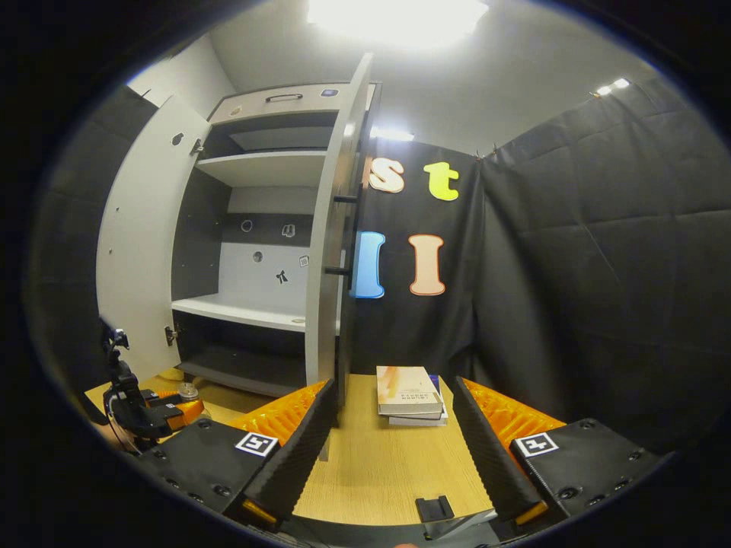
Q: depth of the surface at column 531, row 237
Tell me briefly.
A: About 778 mm from the camera.
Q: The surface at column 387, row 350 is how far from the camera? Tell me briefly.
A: Roughly 1012 mm from the viewpoint.
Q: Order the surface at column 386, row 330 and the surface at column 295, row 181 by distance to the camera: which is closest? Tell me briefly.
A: The surface at column 295, row 181, I think.
